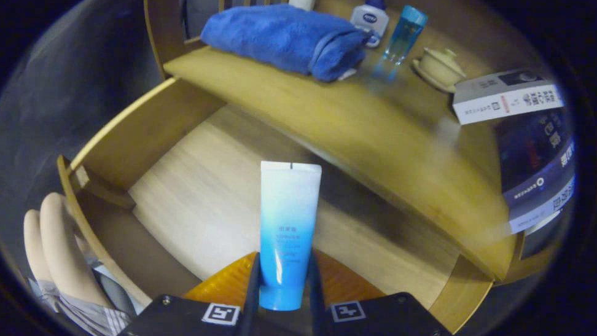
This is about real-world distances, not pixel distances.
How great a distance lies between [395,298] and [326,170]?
0.614ft

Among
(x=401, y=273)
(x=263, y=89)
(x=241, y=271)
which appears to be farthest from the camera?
(x=401, y=273)

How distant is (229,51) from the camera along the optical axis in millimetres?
183

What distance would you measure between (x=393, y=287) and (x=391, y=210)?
0.109 m

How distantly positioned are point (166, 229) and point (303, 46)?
24.8 cm

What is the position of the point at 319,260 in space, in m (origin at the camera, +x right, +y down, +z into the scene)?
(0.015, 0.069, 0.119)

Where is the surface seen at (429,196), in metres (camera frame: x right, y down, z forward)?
(0.105, 0.024, 0.136)

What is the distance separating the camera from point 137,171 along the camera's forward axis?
0.185 metres

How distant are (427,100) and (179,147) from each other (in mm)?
333

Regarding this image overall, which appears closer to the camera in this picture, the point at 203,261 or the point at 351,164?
the point at 351,164

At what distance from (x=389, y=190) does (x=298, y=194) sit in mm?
68

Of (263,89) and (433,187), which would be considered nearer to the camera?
(433,187)

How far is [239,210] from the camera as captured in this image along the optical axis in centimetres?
20.1

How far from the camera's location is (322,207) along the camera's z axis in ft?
0.707

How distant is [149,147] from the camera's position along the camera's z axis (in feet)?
0.612

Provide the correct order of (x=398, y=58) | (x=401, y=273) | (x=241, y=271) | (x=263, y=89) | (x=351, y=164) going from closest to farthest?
(x=241, y=271) → (x=351, y=164) → (x=263, y=89) → (x=401, y=273) → (x=398, y=58)

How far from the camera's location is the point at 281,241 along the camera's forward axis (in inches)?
4.51

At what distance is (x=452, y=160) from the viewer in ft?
0.535

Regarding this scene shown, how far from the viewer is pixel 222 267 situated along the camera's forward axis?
16.7 centimetres

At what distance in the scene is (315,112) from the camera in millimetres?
157

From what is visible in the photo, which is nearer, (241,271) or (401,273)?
(241,271)

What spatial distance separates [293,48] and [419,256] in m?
0.295

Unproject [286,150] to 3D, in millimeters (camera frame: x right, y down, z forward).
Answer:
(-14, -25, 246)
